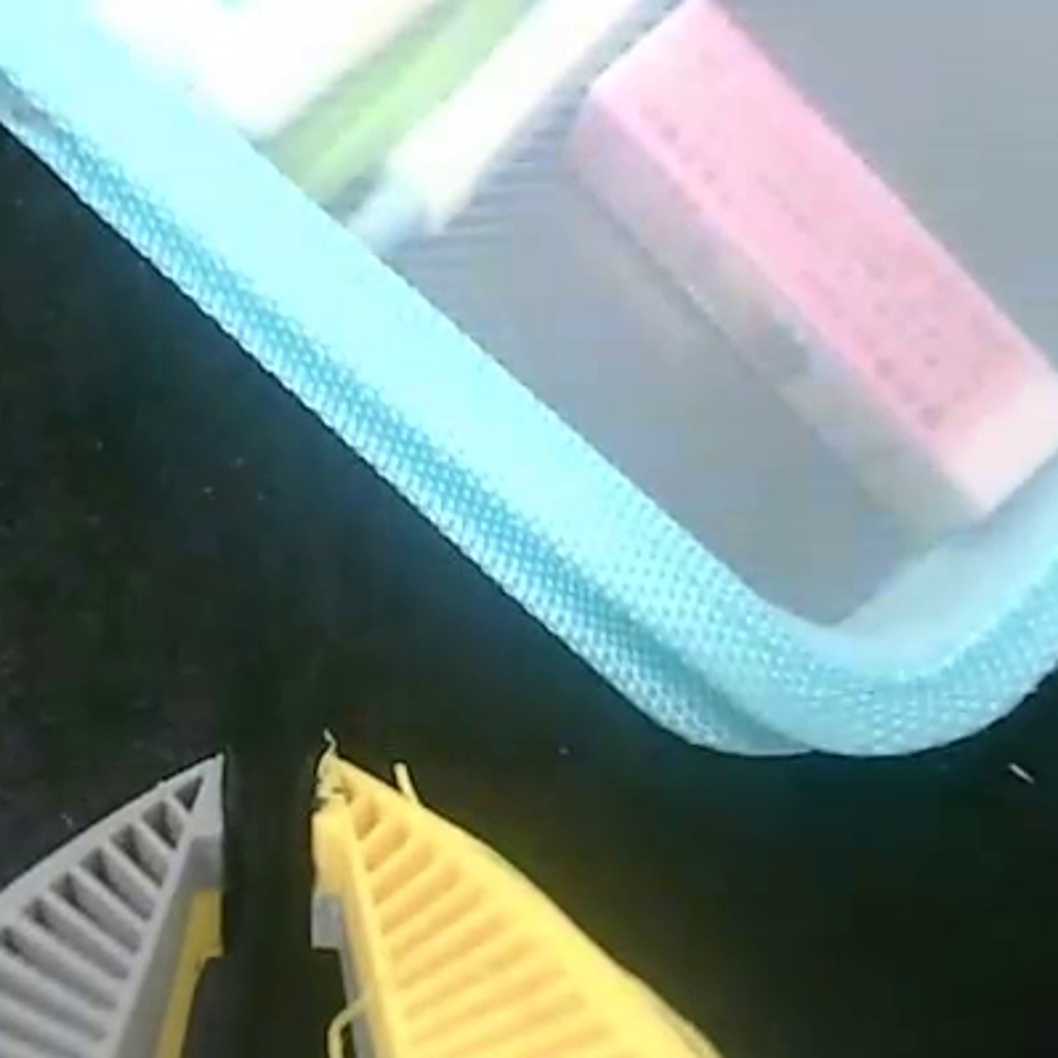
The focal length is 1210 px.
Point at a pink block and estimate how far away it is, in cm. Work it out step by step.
Pixel: (825, 291)
Endpoints: (618, 62), (1018, 485)
Size in the image = √((1018 − 618)² + (485 − 62)²) = 582 px
True size ≈ 6.5 cm
Depth = focal length × true size / size in the image = 1210 × 6.5 / 582 = 13.5 cm
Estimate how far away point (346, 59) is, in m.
0.147
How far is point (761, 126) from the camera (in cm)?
13.8
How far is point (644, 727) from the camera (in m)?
0.143
